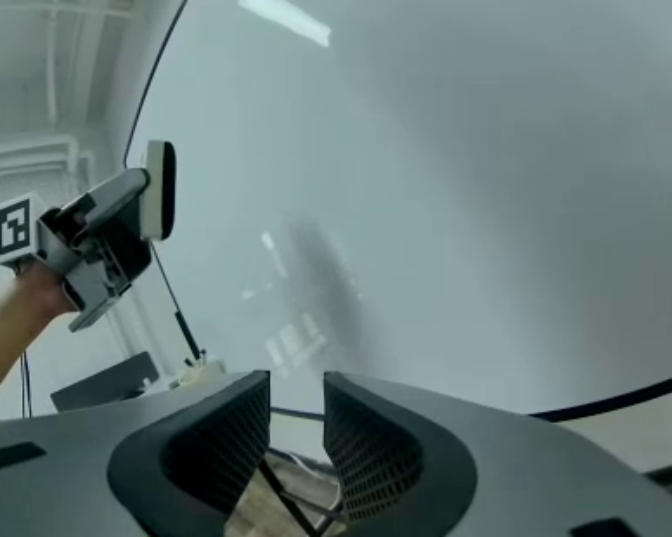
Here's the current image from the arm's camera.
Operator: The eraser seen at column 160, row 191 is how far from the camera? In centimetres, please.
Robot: 22.9
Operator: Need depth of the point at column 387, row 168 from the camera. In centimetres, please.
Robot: 26.7
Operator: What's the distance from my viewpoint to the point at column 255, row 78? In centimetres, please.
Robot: 31.1
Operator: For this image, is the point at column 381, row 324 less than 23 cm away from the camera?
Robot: No.
